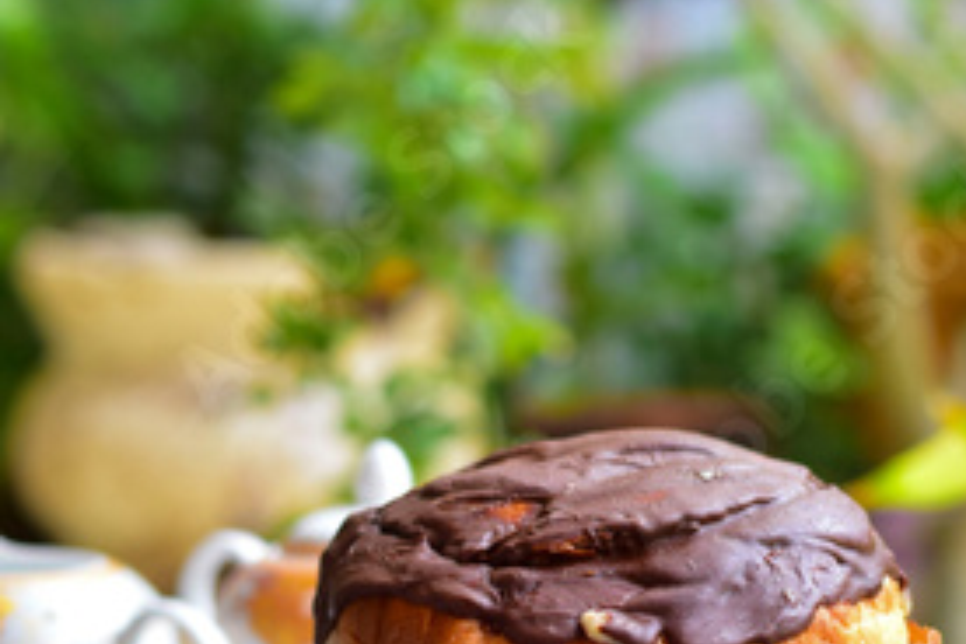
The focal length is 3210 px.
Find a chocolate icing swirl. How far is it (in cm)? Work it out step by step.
Pixel: (617, 544)
Edge pixels: (323, 558), (883, 544)
Apparent span = sqrt((883 - 323)^2 + (558 - 544)^2) = 560 px
Real span ≈ 12.4 cm
Depth = focal length * real span / apparent span = 3210 * 12.4 / 560 = 71.1 cm
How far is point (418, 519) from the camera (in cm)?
72.6
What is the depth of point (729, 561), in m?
0.698
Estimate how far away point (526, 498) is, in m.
0.721
